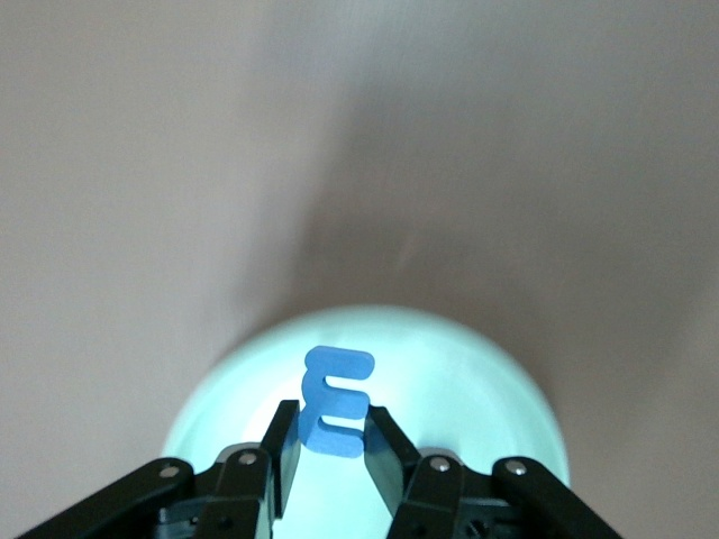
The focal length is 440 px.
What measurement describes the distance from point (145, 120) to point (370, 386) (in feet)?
0.548

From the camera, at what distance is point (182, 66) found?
0.199 m

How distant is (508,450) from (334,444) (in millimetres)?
122

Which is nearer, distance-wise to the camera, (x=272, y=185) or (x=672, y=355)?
(x=272, y=185)

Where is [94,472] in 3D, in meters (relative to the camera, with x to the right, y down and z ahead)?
(-0.139, 0.103, 0.224)

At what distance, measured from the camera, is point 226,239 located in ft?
0.692

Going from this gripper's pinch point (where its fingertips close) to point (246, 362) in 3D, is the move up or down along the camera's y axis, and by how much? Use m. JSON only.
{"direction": "up", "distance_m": 0.021}

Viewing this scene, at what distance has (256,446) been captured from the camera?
126mm

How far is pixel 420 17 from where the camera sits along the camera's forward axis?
202 mm

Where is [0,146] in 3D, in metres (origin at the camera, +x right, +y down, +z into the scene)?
(-0.167, -0.059, 0.199)

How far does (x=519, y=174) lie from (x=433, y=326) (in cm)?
8.7

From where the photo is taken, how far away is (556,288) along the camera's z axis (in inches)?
8.84

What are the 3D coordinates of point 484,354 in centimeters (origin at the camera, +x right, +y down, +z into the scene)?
(5.9, 3.9, 21.0)

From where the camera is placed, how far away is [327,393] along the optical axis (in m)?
0.148

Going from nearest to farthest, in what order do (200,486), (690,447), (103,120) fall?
(200,486) < (103,120) < (690,447)

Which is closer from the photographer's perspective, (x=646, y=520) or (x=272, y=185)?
(x=272, y=185)

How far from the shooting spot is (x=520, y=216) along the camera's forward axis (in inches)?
8.59

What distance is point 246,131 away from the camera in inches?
8.06

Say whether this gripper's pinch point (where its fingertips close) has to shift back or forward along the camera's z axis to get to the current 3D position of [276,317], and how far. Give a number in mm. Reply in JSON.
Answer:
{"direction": "forward", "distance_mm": 53}

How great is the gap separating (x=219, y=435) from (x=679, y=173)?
0.876 feet

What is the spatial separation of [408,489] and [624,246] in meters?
0.186

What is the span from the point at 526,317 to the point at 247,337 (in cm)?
14.3

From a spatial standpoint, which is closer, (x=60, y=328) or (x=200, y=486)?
(x=200, y=486)

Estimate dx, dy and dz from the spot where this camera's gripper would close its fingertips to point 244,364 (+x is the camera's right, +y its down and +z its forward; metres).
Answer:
(-0.045, -0.020, 0.040)

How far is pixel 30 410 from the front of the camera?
217 mm

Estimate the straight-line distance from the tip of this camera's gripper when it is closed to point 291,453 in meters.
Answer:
0.024

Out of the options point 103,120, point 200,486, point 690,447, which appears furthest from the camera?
point 690,447
